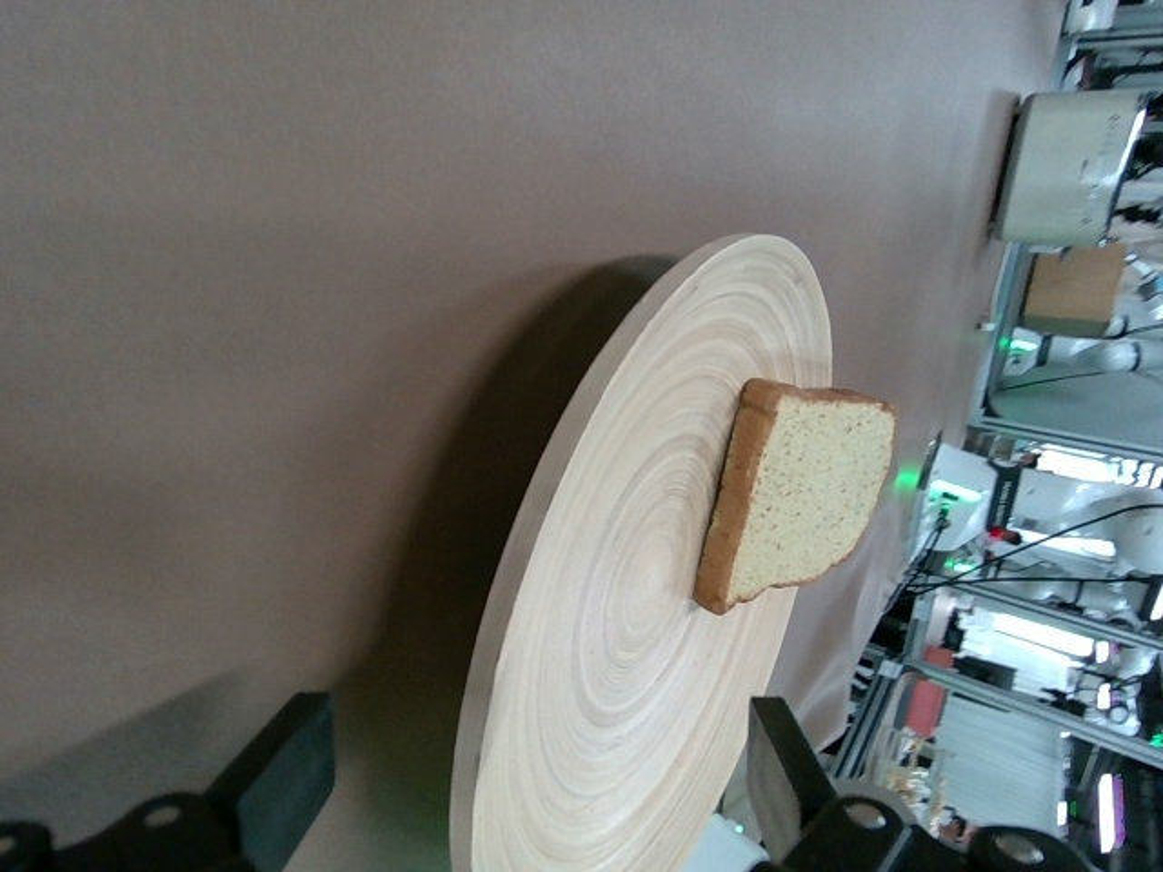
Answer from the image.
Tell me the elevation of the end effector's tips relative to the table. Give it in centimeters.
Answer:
The tips are 5.3cm up.
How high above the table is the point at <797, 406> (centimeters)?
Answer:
It's 4.1cm up.
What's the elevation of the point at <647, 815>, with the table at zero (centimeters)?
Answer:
It's 2.2cm up.
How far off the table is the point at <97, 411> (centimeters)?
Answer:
Its height is 0.0cm.
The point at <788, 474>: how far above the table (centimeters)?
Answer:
Its height is 4.1cm.
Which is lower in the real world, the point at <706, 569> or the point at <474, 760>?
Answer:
The point at <706, 569> is lower.
